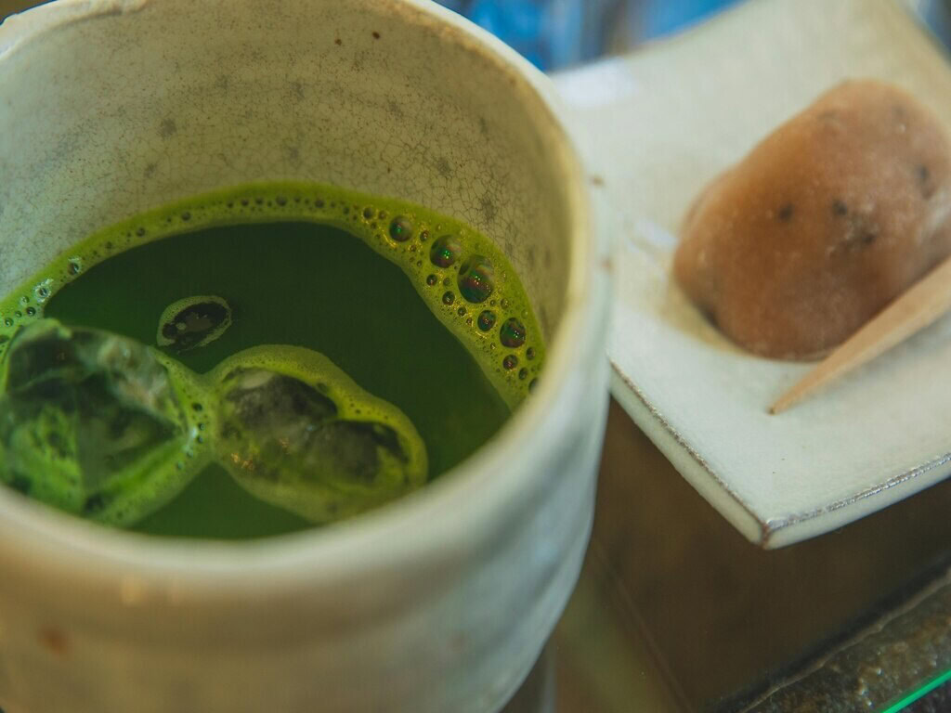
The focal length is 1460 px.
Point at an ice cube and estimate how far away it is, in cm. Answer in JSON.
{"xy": [311, 435], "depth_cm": 18.7}
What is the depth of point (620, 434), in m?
0.26
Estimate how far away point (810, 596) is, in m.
0.23
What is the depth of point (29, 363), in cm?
17.7
